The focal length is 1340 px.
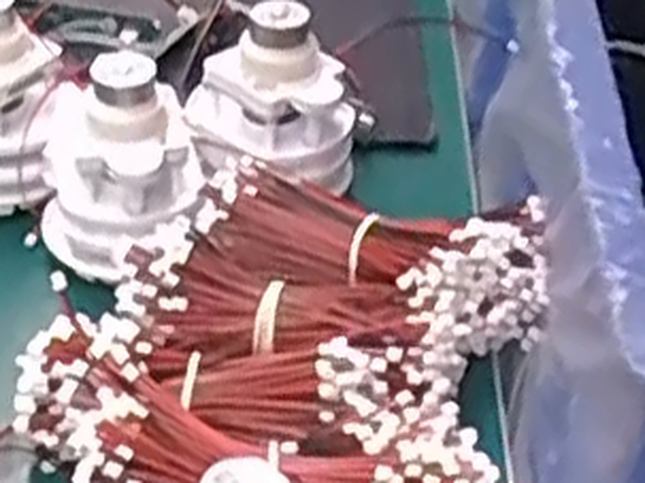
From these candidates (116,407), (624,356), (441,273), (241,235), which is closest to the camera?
(624,356)

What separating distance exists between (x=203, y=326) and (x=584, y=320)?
0.491 feet

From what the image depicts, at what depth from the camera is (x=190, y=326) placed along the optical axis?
47.7 cm

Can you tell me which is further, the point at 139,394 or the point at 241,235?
the point at 241,235

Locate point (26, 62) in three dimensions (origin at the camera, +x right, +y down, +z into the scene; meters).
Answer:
(-0.121, -0.073, 0.552)

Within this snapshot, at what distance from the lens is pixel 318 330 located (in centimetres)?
47.6

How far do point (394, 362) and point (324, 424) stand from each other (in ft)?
0.122

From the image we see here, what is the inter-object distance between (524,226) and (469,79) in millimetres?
204

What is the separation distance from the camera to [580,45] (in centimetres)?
45.6

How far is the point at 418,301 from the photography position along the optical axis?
0.469 metres

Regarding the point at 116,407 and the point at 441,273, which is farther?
the point at 441,273

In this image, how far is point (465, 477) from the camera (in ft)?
1.368

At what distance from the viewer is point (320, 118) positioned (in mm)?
550

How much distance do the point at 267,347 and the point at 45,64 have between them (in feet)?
0.543

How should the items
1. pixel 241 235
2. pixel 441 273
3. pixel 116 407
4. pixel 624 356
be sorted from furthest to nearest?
pixel 241 235 > pixel 441 273 > pixel 116 407 > pixel 624 356

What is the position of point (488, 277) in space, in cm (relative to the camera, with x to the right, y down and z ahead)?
(5.9, 1.3, 48.4)

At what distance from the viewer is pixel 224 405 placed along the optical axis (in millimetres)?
447

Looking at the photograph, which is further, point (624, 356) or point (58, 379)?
point (58, 379)

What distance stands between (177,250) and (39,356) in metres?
0.071

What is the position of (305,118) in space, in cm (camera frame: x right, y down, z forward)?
(-0.7, -5.0, 55.1)

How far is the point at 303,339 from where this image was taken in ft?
1.566

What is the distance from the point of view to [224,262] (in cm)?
50.9

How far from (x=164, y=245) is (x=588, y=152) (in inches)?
6.38
